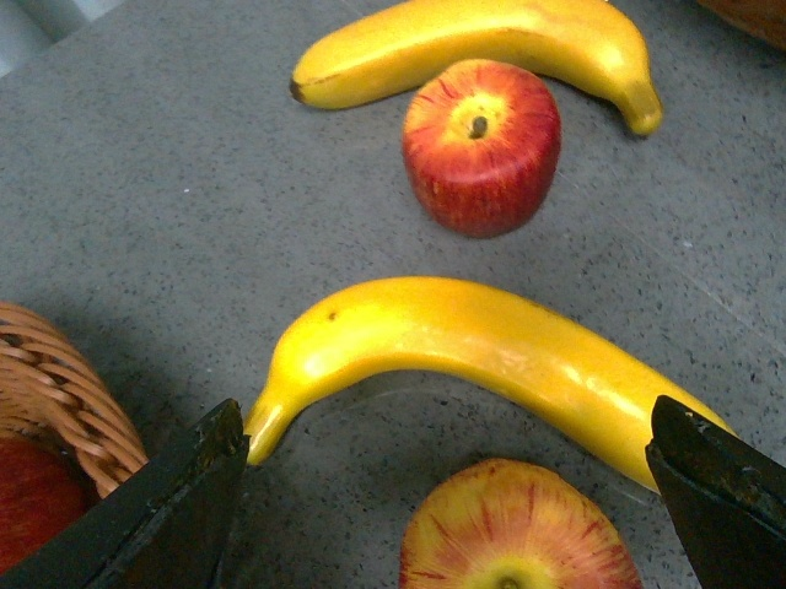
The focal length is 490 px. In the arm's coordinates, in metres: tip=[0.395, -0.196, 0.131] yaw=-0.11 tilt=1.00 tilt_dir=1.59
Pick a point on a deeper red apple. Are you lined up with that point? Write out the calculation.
Deeper red apple: pixel (44, 497)
Going straight down, the gripper lands at: (461, 475)
Error right in the picture ≈ -0.147 m
Error up in the picture ≈ -0.012 m
Picture right, in the arm's axes = (cos(yaw), sin(yaw)) = (cos(-0.11), sin(-0.11)) = (0.994, -0.110)
Picture up, in the arm's axes = (-sin(yaw), cos(yaw)) = (0.110, 0.994)
Move = error right × picture right + error up × picture up = -0.147 × (0.994, -0.110) + (-0.012) × (0.110, 0.994) = (-0.147, 0.004) m
Goal = tip + move = (0.395, -0.196) + (-0.147, 0.004) = (0.248, -0.192) m
Distance to move = √((-0.147)² + 0.004²) = 0.147 m
Lined up (within 0.02 m)? 0.147 ≥ 0.02, so no
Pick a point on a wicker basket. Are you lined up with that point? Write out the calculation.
Wicker basket: pixel (55, 404)
Going straight down, the gripper lands at: (461, 475)
Error right in the picture ≈ -0.130 m
Error up in the picture ≈ 0.014 m
Picture right, in the arm's axes = (cos(yaw), sin(yaw)) = (cos(-0.11), sin(-0.11)) = (0.994, -0.110)
Picture up, in the arm's axes = (-sin(yaw), cos(yaw)) = (0.110, 0.994)
Move = error right × picture right + error up × picture up = -0.130 × (0.994, -0.110) + 0.014 × (0.110, 0.994) = (-0.128, 0.028) m
Goal = tip + move = (0.395, -0.196) + (-0.128, 0.028) = (0.267, -0.168) m
Distance to move = √((-0.128)² + 0.028²) = 0.131 m
Lined up (within 0.02 m)? 0.131 ≥ 0.02, so no
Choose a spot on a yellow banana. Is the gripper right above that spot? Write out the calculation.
Yellow banana: pixel (582, 43)
Going straight down, the gripper lands at: (461, 475)
Error right in the picture ≈ 0.070 m
Error up in the picture ≈ 0.194 m
Picture right, in the arm's axes = (cos(yaw), sin(yaw)) = (cos(-0.11), sin(-0.11)) = (0.994, -0.110)
Picture up, in the arm's axes = (-sin(yaw), cos(yaw)) = (0.110, 0.994)
Move = error right × picture right + error up × picture up = 0.070 × (0.994, -0.110) + 0.194 × (0.110, 0.994) = (0.091, 0.185) m
Goal = tip + move = (0.395, -0.196) + (0.091, 0.185) = (0.486, -0.011) m
Distance to move = √(0.091² + 0.185²) = 0.206 m
Lined up (within 0.02 m)? 0.206 ≥ 0.02, so no
